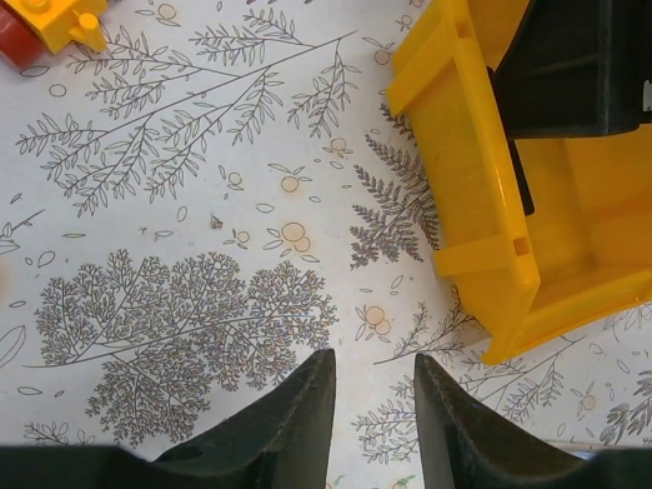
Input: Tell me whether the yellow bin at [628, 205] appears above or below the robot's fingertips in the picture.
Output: In the picture, the yellow bin at [628, 205] is above the robot's fingertips.
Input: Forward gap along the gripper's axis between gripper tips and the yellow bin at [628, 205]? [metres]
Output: Roughly 0.135 m ahead of the tips.
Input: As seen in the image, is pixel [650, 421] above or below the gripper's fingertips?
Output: Pixel [650, 421] appears below the gripper's fingertips in the image.
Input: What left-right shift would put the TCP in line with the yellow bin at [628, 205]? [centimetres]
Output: Approximately 14.1 cm to the right.
